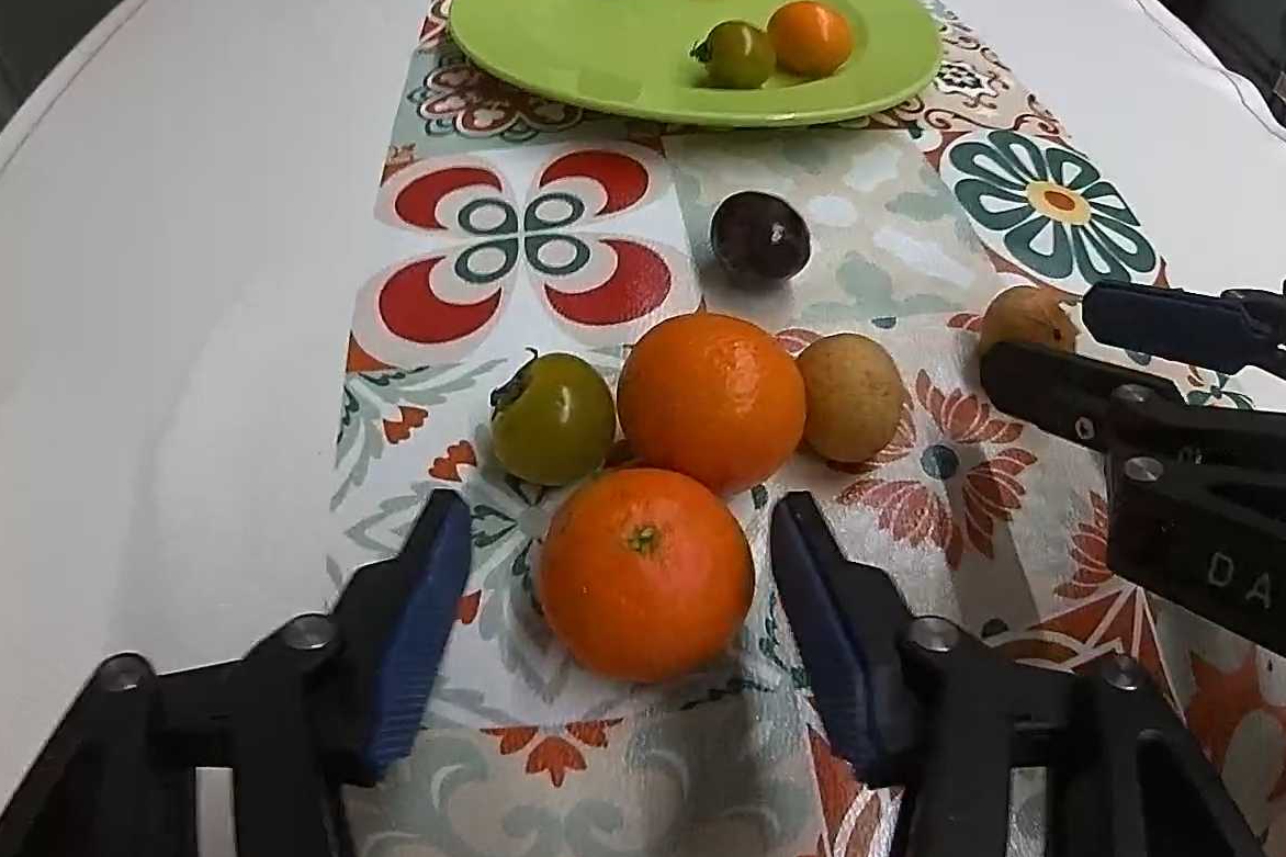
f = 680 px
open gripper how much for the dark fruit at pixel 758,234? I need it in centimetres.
2.7 cm.

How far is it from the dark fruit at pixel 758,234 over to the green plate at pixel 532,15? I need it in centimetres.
17.3 cm.

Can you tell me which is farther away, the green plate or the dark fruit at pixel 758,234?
The green plate.

